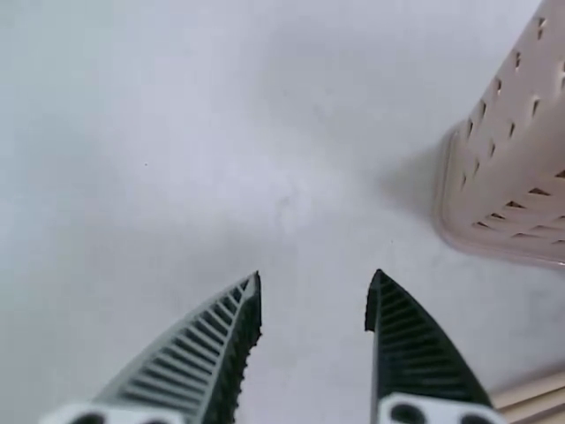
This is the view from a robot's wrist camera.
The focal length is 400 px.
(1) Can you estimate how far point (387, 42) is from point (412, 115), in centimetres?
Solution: It comes to 4.6 cm.
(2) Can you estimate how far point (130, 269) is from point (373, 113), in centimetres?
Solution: It comes to 15.3 cm.
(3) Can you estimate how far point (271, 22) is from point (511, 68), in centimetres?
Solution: It comes to 14.4 cm.
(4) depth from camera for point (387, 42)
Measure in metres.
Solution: About 0.222 m from the camera.
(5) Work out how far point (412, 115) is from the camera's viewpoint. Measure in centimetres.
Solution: Depth: 21.0 cm.
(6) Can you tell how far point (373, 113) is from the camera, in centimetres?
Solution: Around 21.3 cm.
